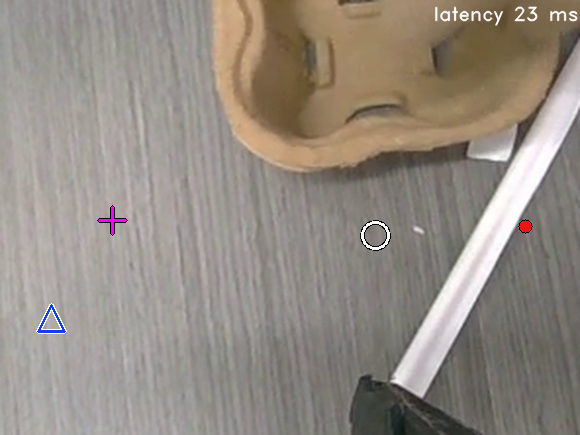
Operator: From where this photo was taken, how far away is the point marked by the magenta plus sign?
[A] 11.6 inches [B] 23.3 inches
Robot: [A]
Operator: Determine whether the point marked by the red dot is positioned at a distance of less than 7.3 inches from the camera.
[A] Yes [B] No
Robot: [B]
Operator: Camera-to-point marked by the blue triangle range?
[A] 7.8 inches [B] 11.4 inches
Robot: [B]
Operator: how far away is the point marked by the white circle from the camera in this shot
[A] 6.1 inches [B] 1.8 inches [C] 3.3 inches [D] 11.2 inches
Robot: [D]
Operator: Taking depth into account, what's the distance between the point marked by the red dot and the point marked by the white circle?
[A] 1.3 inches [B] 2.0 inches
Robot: [B]
